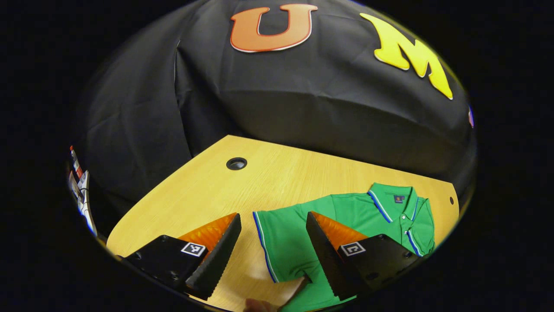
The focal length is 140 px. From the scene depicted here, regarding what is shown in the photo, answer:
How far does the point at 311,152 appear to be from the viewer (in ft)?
1.237

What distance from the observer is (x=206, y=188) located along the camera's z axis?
0.241 m

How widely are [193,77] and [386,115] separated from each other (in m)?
0.621

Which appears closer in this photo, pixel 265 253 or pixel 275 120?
pixel 265 253

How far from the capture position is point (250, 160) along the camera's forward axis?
1.098ft

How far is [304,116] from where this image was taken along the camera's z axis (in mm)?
345

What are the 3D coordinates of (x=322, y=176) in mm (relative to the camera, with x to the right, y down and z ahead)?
(100, 46, 288)

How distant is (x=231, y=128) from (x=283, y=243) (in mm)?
436

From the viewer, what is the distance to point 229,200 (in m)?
0.222

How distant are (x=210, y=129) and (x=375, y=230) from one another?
0.603 m

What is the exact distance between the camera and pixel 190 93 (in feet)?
1.295

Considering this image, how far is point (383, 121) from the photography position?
0.261 meters

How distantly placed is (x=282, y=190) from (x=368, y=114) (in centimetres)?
28.8

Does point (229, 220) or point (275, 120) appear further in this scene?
point (275, 120)

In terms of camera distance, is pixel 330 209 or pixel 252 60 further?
pixel 252 60

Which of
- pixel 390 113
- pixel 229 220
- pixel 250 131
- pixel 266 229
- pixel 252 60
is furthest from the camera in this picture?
pixel 250 131

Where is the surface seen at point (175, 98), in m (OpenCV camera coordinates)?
(-0.391, -0.262, 0.379)

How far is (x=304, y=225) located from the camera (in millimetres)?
181

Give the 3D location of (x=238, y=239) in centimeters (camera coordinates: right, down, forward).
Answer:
(-5.4, 13.1, 16.0)

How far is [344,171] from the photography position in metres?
0.305

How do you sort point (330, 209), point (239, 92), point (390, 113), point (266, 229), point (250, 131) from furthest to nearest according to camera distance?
1. point (250, 131)
2. point (239, 92)
3. point (390, 113)
4. point (330, 209)
5. point (266, 229)

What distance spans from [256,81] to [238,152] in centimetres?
23.3

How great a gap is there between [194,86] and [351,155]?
592 millimetres
